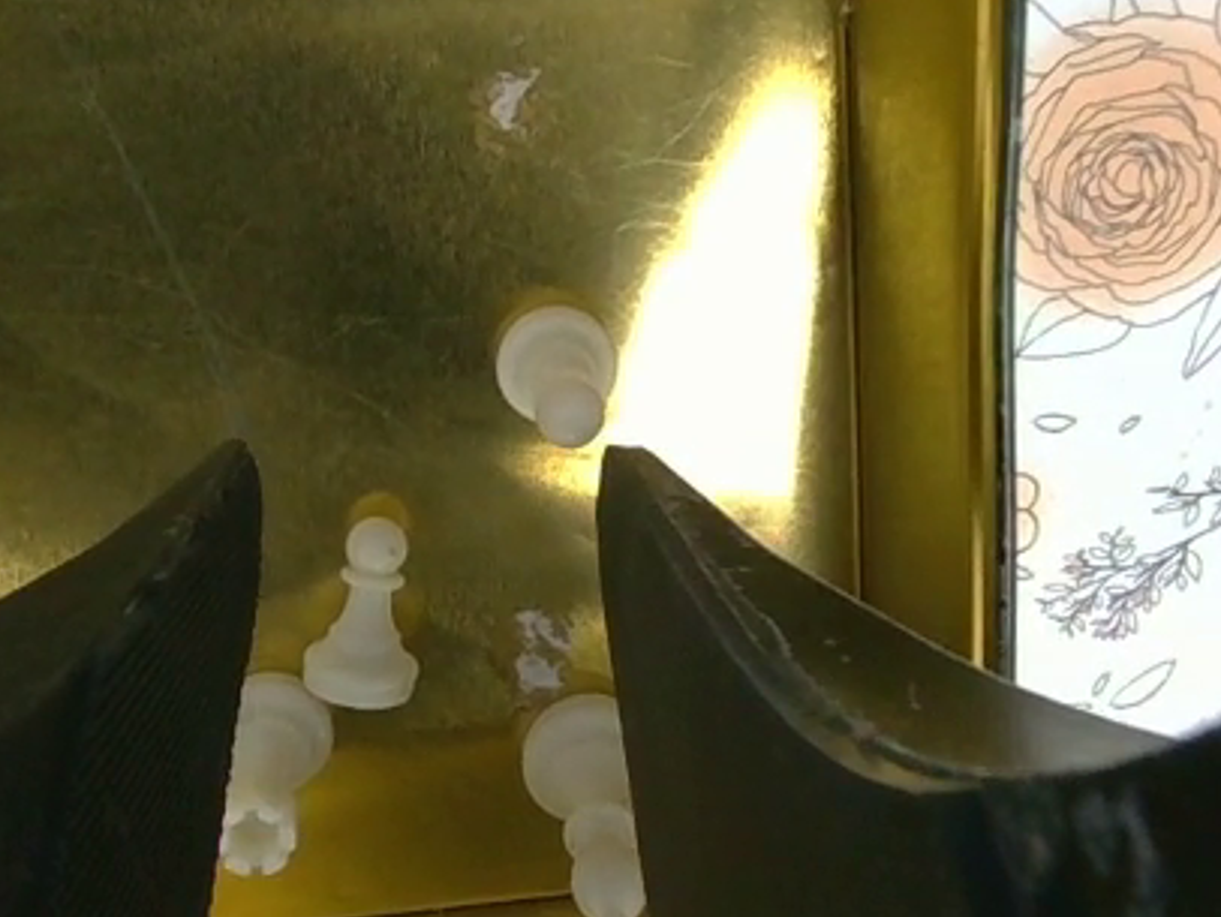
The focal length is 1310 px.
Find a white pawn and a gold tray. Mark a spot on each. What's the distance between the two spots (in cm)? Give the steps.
White pawn: at (359, 671), depth ~ 17.5 cm
Gold tray: at (413, 1), depth ~ 16.1 cm
Gap in the image plane ~ 8.7 cm
Depth gap = 17.5 - 16.1 = 1.4 cm
Total distance = sqrt(gap in the image plane**2 + depth gap**2) = sqrt(8.7**2 + 1.4**2) = 8.8 cm
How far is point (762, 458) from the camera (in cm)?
18.0
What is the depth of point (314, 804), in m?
0.195
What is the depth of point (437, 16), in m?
0.162
